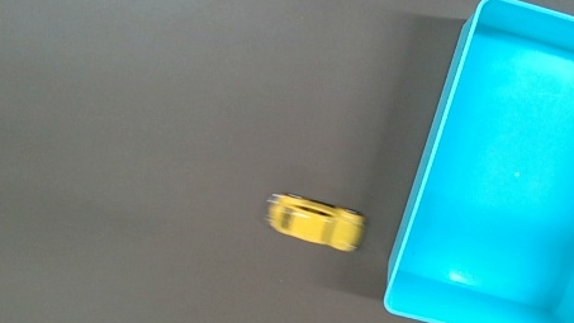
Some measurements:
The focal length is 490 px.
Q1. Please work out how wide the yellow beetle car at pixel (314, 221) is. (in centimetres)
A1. 4.7

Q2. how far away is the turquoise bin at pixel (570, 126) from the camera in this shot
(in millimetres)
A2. 551

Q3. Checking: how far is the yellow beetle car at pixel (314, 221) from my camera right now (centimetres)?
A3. 55.7

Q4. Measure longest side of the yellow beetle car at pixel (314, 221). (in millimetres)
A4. 116

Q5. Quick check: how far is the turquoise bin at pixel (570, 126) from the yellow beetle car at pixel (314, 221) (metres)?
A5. 0.308

